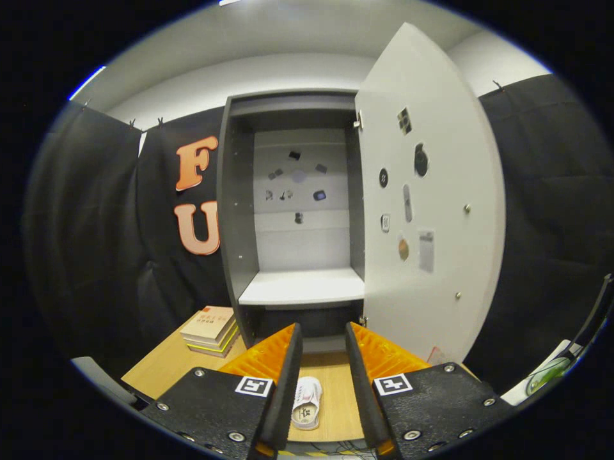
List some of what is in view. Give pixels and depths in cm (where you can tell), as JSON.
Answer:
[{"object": "shoe cabinet", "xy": [236, 211], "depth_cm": 55.9}, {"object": "white shelf", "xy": [300, 287], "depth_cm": 58.0}, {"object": "table", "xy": [165, 367]}]

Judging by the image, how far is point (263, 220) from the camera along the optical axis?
29.93 inches

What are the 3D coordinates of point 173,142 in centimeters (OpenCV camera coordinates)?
(-82.9, -61.8, 99.1)

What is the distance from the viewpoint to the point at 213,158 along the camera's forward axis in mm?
992

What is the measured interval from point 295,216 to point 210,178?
1.904ft

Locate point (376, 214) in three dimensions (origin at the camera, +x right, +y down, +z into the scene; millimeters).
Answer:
(141, -38, 410)

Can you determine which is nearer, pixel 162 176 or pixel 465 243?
pixel 465 243

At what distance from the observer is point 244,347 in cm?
64.1

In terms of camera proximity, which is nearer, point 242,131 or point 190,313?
point 242,131

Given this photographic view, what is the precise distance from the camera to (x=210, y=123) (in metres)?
0.995

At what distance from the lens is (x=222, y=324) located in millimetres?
648

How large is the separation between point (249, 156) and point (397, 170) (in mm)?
563

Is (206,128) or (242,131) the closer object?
(242,131)

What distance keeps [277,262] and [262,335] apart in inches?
12.22

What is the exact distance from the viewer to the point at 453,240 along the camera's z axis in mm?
181

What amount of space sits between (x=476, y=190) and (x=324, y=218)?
629 mm

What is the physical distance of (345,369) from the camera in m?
0.497

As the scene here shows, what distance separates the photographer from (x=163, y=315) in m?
0.925
